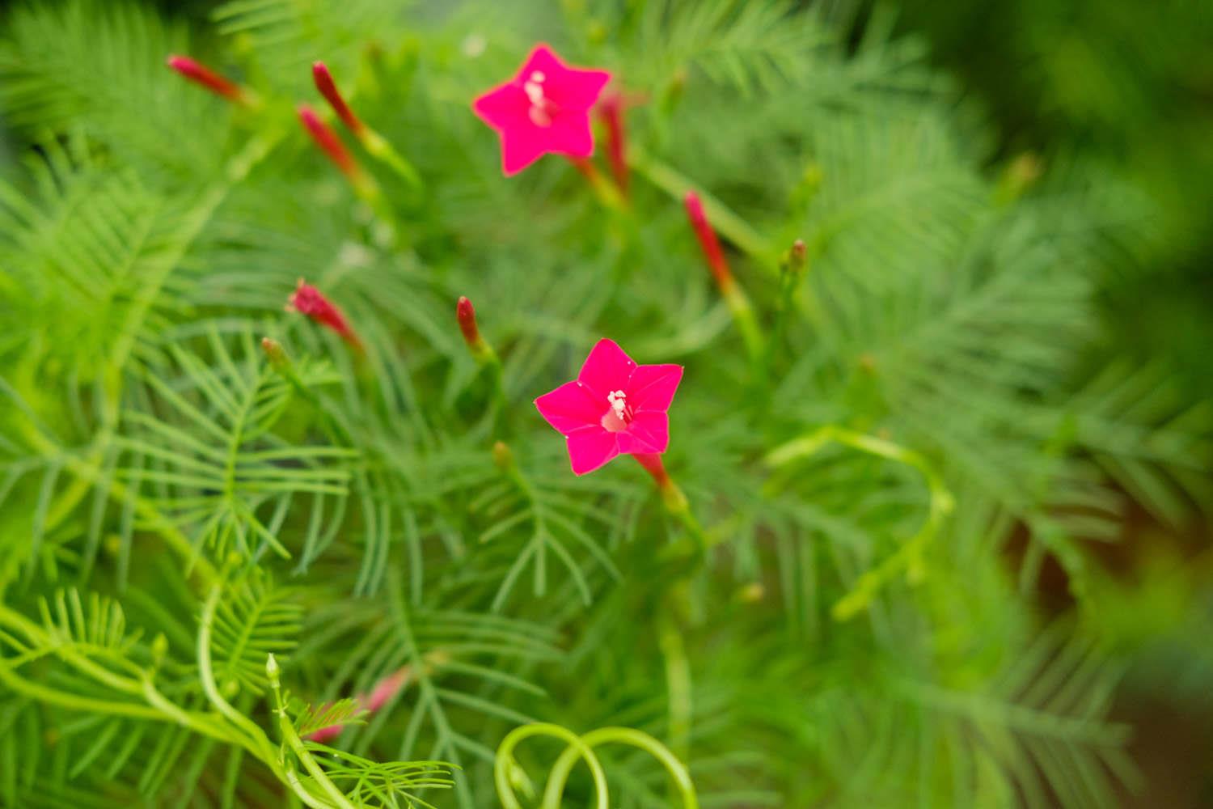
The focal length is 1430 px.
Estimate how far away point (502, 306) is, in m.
0.243
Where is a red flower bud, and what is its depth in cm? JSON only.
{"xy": [615, 138], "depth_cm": 23.6}
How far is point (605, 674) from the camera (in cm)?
23.0
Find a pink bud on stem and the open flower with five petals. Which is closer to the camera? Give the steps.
Pink bud on stem: pixel (724, 276), depth ~ 22.9 cm
Open flower with five petals: pixel (611, 408), depth ~ 18.9 cm
Depths: 18.9 < 22.9
Answer: open flower with five petals
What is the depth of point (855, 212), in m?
0.261
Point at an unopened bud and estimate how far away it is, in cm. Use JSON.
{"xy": [707, 240], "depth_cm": 22.3}
